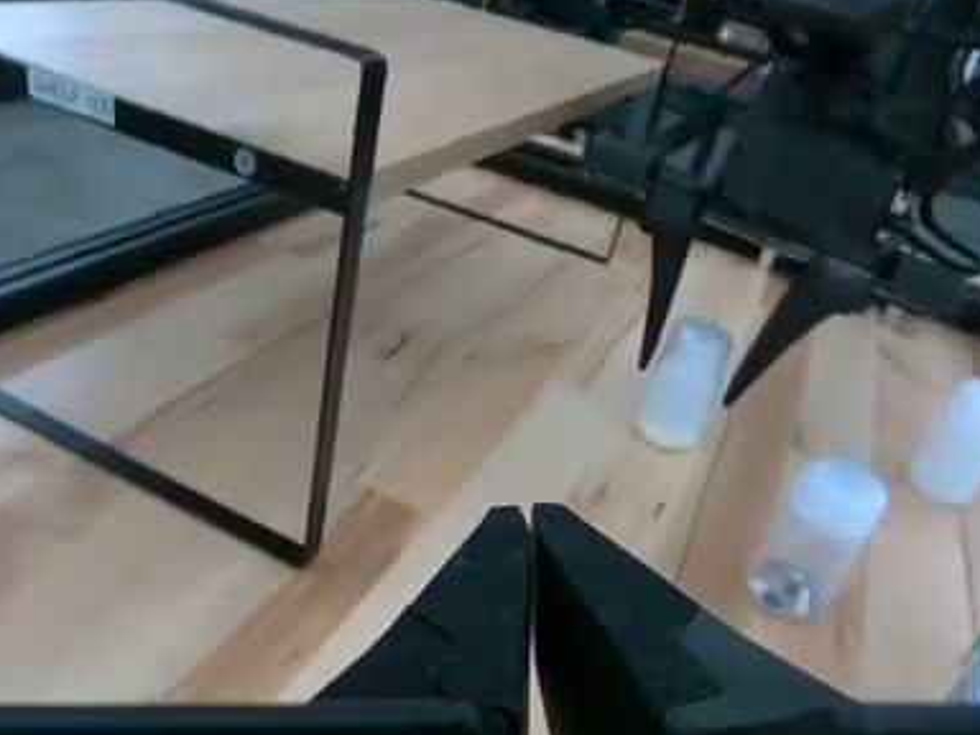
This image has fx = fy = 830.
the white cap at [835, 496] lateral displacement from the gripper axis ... Right by 0.135 m.
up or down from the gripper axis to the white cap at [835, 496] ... Down.
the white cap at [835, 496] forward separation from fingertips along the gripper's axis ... 0.184 m.
